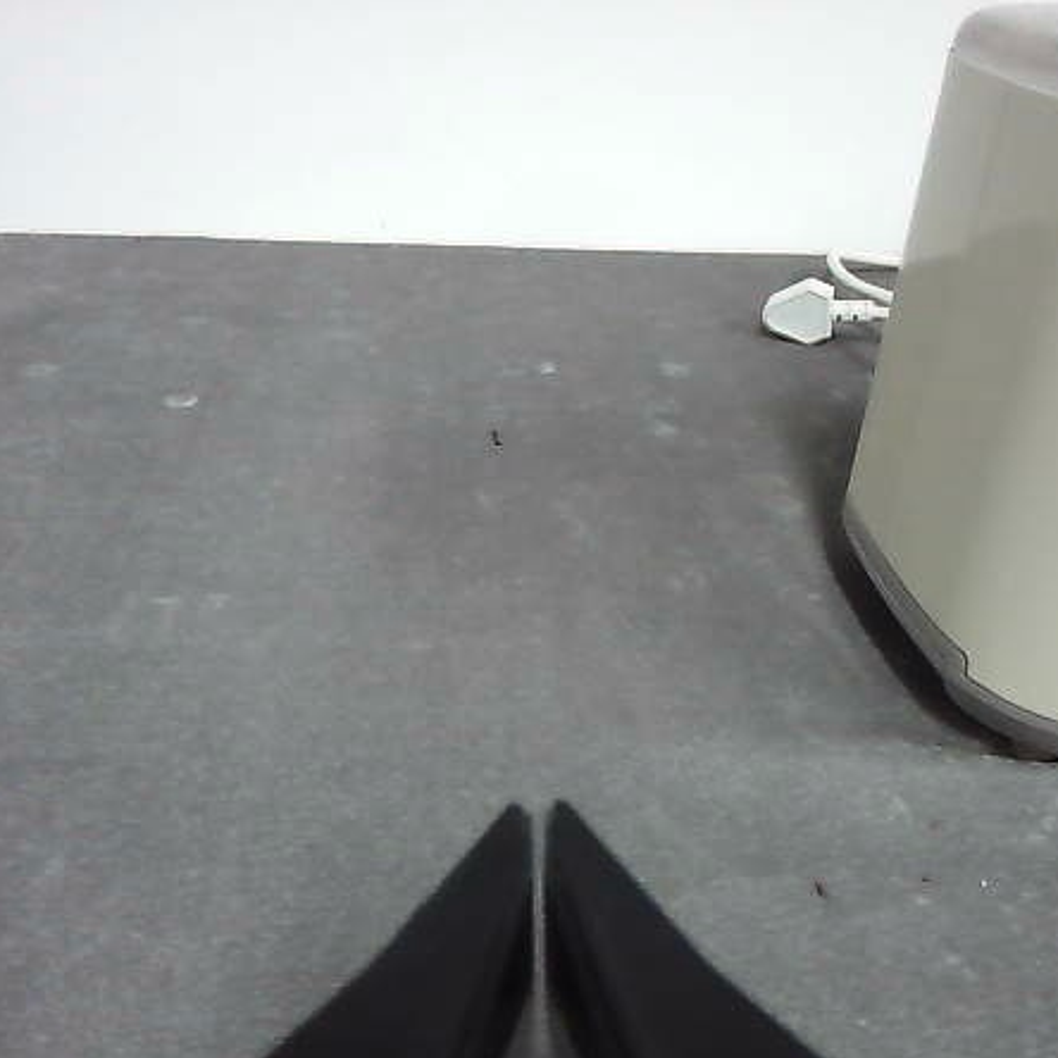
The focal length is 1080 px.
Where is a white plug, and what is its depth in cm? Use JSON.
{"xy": [804, 310], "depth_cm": 59.2}
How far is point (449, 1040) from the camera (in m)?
0.076
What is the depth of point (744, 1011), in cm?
7.8
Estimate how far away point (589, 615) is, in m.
0.369
